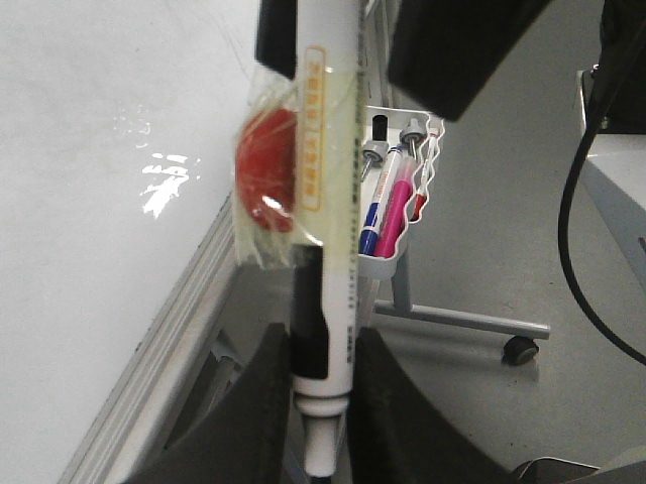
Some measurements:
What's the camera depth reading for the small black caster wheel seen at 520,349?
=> About 105.1 centimetres
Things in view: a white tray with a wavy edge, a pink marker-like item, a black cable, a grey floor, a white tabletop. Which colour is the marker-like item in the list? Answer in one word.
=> Pink
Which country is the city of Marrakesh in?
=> Marrakesh is in Morocco.
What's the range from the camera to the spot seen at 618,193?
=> About 34.0 centimetres
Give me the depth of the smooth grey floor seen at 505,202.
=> About 136.1 centimetres
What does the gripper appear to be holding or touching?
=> A white and black pen-like object
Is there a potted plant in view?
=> No, there is no potted plant in view.
